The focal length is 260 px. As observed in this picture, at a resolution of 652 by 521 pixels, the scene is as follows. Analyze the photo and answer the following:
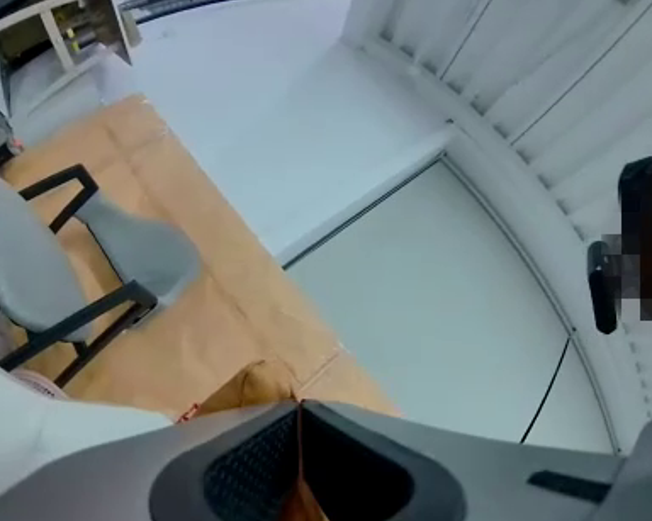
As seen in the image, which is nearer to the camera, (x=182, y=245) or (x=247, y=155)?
(x=182, y=245)

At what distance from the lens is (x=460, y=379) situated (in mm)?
1225

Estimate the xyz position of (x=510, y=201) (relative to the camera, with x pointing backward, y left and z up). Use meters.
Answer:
(-1.635, -1.313, 0.433)

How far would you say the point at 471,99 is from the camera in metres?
1.671

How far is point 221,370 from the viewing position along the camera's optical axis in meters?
0.731

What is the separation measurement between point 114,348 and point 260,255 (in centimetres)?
60.4

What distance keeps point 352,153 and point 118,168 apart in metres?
1.100

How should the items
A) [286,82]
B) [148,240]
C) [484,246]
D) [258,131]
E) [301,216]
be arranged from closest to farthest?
[148,240]
[301,216]
[258,131]
[286,82]
[484,246]

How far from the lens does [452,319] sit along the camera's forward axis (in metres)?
1.338

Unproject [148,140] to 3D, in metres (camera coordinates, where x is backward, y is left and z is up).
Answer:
(-0.924, 0.765, 0.550)

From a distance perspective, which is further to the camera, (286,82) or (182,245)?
(286,82)

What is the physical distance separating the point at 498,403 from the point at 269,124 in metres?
1.999

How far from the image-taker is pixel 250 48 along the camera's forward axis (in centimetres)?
146.7

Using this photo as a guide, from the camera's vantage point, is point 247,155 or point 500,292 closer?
point 247,155

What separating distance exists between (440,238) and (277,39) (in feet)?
6.035

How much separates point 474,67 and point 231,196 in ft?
6.278

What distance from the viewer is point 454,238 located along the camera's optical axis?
1.557 m

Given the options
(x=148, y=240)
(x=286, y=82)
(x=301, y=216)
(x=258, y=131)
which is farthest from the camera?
(x=286, y=82)

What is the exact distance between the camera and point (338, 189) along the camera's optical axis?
1174 mm

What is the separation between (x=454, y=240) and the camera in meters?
1.551

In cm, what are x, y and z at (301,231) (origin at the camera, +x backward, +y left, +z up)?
(-103.7, 9.9, 11.9)

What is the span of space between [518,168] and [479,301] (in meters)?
1.047

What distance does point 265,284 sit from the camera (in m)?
0.874
